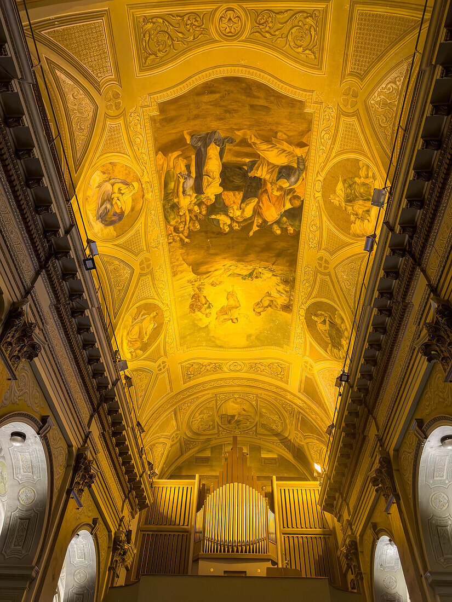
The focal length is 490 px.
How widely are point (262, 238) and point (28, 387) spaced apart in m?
8.44

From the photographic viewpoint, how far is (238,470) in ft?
63.9

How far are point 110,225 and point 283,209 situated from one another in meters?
4.99

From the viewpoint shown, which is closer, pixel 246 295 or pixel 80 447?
pixel 80 447

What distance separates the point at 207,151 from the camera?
13.4 m

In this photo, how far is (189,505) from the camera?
1916 centimetres

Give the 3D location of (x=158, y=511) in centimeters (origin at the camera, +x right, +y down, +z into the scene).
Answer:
(-261, 817, 1905)

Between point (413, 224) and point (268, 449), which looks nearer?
point (413, 224)

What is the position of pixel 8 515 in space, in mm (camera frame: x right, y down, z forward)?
(-4521, 4469, 10203)

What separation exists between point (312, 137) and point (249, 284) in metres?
5.81

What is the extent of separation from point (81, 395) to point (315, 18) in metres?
10.2

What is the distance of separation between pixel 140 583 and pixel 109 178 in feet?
35.6

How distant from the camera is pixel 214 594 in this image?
43.4 feet

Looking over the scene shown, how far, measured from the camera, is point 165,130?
1260cm

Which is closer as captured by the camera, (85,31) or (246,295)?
(85,31)

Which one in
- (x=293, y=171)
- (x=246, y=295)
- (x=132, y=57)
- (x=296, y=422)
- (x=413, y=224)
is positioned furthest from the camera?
(x=296, y=422)

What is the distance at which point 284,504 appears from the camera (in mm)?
19172

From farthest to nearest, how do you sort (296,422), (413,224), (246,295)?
(296,422) > (246,295) > (413,224)

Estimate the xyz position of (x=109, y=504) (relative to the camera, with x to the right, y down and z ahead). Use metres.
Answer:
(-3.45, 6.04, 14.57)

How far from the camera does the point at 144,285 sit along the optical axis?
1525cm

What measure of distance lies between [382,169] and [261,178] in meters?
3.63

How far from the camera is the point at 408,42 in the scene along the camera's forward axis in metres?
9.92

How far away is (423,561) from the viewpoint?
9688 mm
